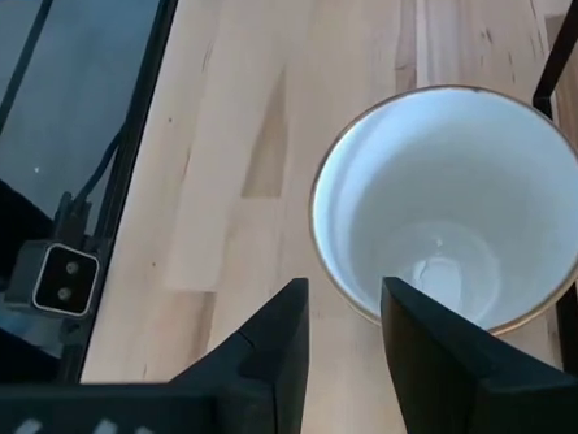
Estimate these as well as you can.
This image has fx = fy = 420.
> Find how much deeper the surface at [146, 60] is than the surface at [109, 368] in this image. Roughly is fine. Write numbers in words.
eleven centimetres
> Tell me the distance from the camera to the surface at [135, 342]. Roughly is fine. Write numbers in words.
twenty-nine centimetres
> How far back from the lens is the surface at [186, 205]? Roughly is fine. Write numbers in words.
thirty-two centimetres
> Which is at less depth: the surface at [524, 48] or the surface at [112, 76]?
the surface at [524, 48]
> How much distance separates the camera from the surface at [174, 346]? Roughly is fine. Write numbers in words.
twenty-eight centimetres
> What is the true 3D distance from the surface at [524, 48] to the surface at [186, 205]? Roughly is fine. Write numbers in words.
twenty-seven centimetres
